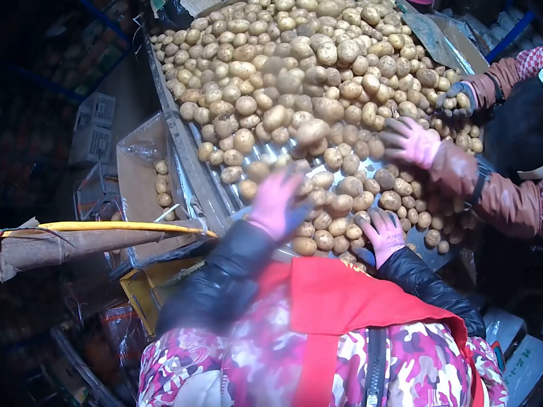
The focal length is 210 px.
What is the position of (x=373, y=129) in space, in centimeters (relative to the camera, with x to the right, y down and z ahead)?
(25.4, -18.8, 46.0)

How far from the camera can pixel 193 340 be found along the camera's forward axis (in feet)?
0.686

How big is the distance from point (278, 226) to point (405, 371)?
0.313m

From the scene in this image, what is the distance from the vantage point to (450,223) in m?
0.439

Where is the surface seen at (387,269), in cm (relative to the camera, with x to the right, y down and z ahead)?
(26.2, 15.1, 40.8)

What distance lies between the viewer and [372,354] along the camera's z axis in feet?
0.423

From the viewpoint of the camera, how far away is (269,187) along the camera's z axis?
0.408m

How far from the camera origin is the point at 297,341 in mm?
150

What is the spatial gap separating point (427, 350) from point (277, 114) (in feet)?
1.627

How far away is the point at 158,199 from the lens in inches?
29.05

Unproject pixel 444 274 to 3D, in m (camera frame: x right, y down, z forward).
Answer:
(0.666, 0.277, 0.569)

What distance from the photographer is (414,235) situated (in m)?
0.487

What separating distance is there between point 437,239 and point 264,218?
0.466 m

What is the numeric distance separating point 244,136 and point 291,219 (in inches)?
9.10

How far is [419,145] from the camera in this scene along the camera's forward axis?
0.376 meters

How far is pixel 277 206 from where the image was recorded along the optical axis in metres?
0.385
